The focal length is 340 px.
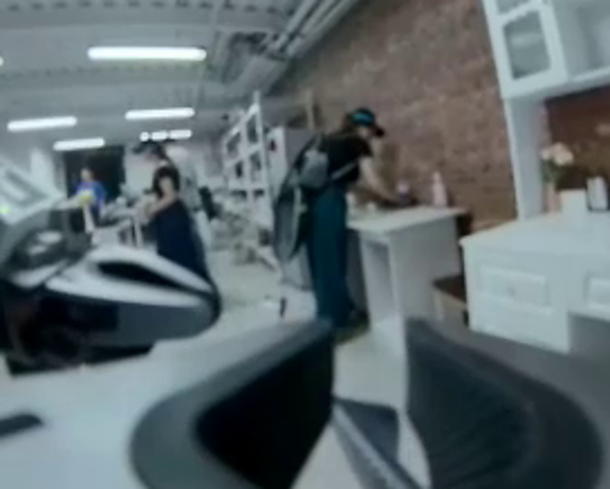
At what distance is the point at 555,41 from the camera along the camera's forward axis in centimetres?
81.4

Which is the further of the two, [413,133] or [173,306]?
[413,133]

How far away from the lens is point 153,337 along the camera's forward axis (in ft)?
0.657

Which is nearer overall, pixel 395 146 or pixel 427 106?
pixel 427 106

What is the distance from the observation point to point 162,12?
2780 millimetres

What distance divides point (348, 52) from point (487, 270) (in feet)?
8.152

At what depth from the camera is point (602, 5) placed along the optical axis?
74.2 centimetres

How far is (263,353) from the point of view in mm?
93

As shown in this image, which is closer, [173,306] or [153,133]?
[173,306]

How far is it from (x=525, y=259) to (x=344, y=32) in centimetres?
271.9

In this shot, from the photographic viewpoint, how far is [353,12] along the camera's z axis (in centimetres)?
246.0

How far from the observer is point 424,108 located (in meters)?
1.975

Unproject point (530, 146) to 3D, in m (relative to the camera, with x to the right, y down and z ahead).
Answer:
(0.952, -0.379, 1.174)

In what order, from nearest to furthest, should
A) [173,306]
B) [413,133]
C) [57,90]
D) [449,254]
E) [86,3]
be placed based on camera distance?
[173,306], [449,254], [413,133], [86,3], [57,90]

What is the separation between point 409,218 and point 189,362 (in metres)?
1.857

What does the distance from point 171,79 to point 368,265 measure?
3841mm

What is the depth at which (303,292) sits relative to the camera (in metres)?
3.012

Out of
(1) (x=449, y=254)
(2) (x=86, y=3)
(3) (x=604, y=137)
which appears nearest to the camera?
(3) (x=604, y=137)

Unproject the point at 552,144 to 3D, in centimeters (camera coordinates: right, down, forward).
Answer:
(112.5, -41.0, 121.9)

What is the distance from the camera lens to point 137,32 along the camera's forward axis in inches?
120.35

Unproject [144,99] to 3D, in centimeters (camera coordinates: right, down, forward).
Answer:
(-237.0, -194.5, 437.8)

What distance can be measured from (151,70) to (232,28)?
1.645 metres

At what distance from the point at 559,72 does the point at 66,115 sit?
5.524m
